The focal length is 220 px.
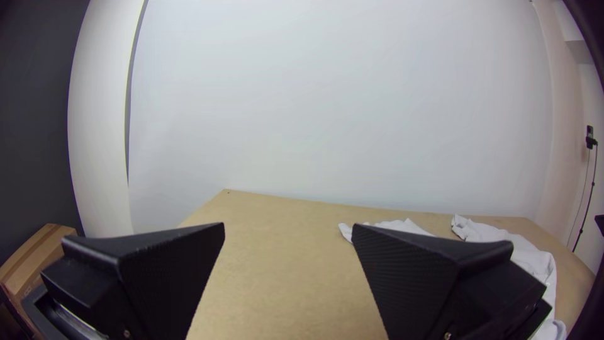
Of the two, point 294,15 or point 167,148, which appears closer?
point 294,15

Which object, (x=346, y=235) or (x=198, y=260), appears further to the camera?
(x=346, y=235)

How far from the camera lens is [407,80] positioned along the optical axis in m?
0.48

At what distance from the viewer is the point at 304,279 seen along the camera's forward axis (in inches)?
10.83

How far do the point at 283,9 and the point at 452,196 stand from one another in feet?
2.42

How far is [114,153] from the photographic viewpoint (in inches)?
24.15

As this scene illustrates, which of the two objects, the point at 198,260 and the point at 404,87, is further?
the point at 404,87

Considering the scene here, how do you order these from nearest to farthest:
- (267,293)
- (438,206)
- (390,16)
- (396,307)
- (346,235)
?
(396,307)
(267,293)
(346,235)
(390,16)
(438,206)

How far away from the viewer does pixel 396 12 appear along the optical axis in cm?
42.5

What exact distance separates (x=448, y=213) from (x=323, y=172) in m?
0.44

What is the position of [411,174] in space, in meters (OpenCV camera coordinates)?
(0.343, 0.005, 0.537)

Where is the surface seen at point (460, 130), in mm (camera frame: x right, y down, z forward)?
(510, -126, 488)

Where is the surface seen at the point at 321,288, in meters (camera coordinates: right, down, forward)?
(0.043, 0.154, 0.257)

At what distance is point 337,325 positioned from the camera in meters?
0.19

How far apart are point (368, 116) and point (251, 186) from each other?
358 millimetres

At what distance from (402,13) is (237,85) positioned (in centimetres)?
51.3

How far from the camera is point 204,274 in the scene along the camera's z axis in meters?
0.08

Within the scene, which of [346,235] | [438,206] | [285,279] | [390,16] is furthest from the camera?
[438,206]

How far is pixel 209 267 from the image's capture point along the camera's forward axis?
0.286ft

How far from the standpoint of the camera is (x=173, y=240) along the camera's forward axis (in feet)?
0.20

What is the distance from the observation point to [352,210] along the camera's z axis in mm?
531

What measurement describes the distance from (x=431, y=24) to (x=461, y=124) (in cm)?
31.0

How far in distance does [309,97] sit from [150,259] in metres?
0.52
